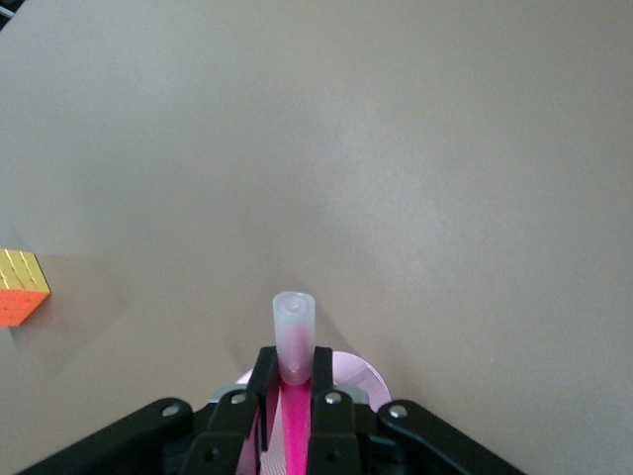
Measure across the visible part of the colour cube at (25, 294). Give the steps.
Physical size ≈ 7.6 cm
Opposite edges: (25, 251), (25, 320)
Apparent size = 320 − 251 = 69 px
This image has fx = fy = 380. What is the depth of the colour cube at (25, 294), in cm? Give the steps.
Depth = focal length × physical size ÷ apparent size = 380 × 7.6 ÷ 69 = 41.9 cm
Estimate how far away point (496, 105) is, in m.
0.286
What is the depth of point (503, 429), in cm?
25.1
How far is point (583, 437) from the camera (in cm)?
23.6
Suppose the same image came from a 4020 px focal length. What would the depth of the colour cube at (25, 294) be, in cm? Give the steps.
Depth = focal length × physical size ÷ apparent size = 4020 × 7.6 ÷ 69 = 442.8 cm
